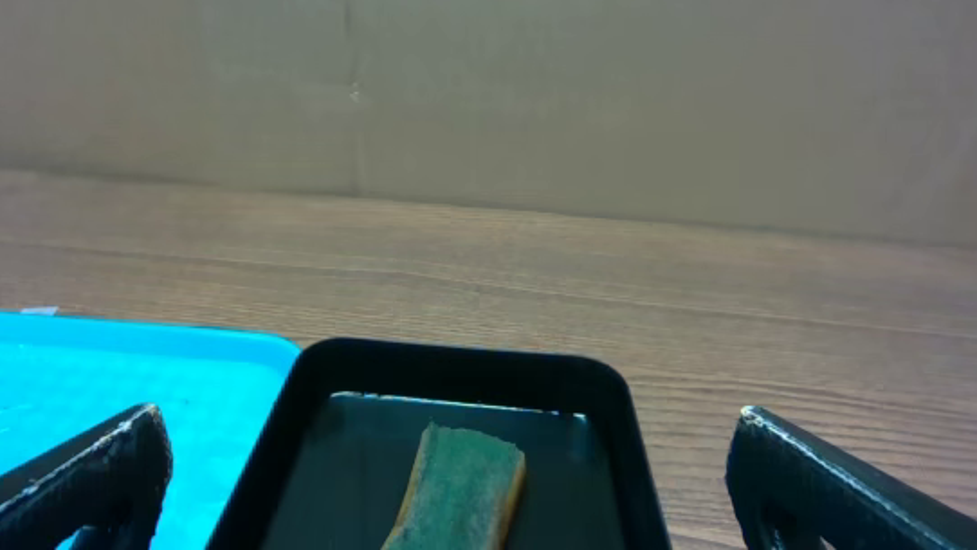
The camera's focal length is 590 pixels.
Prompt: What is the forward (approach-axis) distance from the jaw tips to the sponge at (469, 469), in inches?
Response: 5.3

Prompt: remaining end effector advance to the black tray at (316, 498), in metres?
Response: 0.137

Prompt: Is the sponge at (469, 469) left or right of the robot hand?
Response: right

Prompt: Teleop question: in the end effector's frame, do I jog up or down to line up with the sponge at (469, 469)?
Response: down

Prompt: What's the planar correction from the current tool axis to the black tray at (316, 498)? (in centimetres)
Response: 6.6 to the left; 17.7 down

